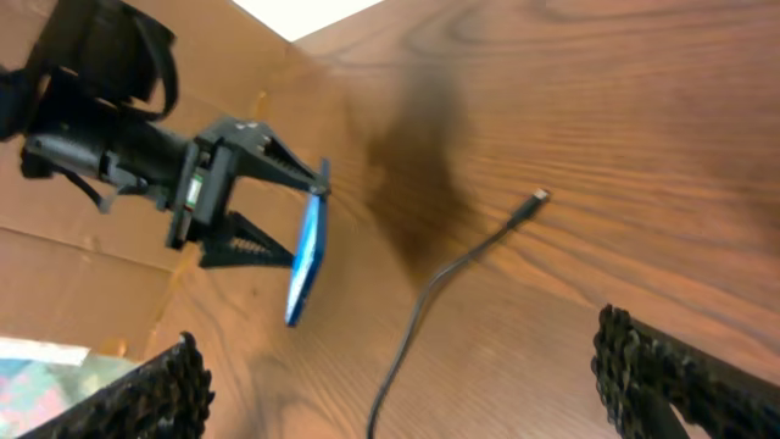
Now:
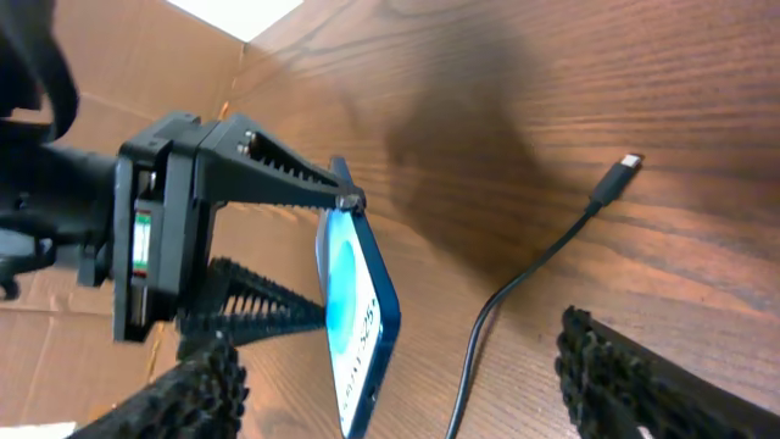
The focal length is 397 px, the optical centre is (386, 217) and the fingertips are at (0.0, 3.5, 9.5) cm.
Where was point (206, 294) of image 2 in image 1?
[222, 231]
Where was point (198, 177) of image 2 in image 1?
[233, 161]
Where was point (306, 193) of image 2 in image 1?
[293, 180]
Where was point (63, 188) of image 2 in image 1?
[157, 151]
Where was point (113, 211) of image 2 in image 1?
[182, 170]
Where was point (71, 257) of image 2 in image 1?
[155, 192]
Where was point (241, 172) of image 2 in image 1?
[258, 162]
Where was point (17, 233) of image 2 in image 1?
[129, 173]
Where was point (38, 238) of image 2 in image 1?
[139, 178]
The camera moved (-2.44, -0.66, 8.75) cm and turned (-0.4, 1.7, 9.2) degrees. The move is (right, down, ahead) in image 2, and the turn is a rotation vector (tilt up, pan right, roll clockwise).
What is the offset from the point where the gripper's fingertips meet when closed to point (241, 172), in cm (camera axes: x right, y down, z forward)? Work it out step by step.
Match in image 1: (258, 162)
Lens distortion: small
Without the rotation = (258, 162) rotated by (0.4, -1.7, -9.2) degrees = (237, 181)
Parallax in y = 181 - 172 = 9 px, too small to triangulate
Depth by eye: about 15.9 cm
Right of the camera = (x - centre x) * depth / focal length = (241 - 386) * 15.9 / 397 = -5.8 cm
Down from the camera = (y - centre y) * depth / focal length = (172 - 217) * 15.9 / 397 = -1.8 cm
Offset = (right, down, depth) - fingertips = (-5.8, -1.8, 15.9) - (0.0, 3.5, 9.5) = (-5.8, -5.3, 6.4) cm
Between the fingers? no
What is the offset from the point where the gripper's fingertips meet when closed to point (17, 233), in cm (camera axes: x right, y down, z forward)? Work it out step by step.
Match in image 1: (129, 173)
Lens distortion: small
Without the rotation = (129, 173) rotated by (0.4, -1.7, -9.2) degrees = (108, 213)
Parallax in x = 108 - 17 = 91 px
Pixels from centre = 108 - 386 = -278 px
Depth = (focal length * move right - pixels from centre * move ahead) / parallax = (397 * (-2.44) - (-278) * 8.75) / 91 = (-968.68 - (-2432.5)) / 91 = 1463.82 / 91 = 16.1 cm
Right of the camera: about -15.2 cm
Down from the camera: about 0.6 cm
Offset = (right, down, depth) - fingertips = (-15.2, 0.6, 16.1) - (0.0, 3.5, 9.5) = (-15.2, -2.9, 6.6) cm
Between the fingers? no
